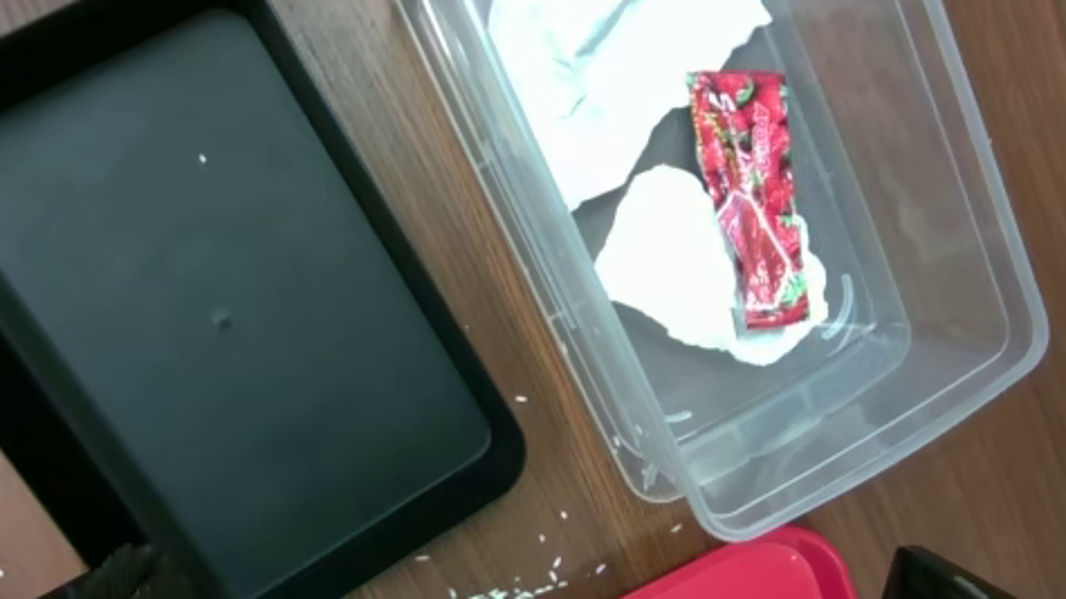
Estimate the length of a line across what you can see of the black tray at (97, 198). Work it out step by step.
Real span ≈ 28.3 cm
Opposite edges: (2, 38), (347, 589)
Span in the image = sqrt((347 - 2)^2 + (589 - 38)^2) = 650 px
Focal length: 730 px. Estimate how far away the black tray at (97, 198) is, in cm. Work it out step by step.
Depth = focal length * real span / span in the image = 730 * 28.3 / 650 = 31.8 cm
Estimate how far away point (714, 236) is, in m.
0.372
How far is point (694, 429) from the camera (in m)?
0.398
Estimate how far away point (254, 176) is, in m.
0.342
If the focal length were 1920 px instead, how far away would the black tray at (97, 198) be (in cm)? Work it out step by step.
Depth = focal length * real span / span in the image = 1920 * 28.3 / 650 = 83.6 cm
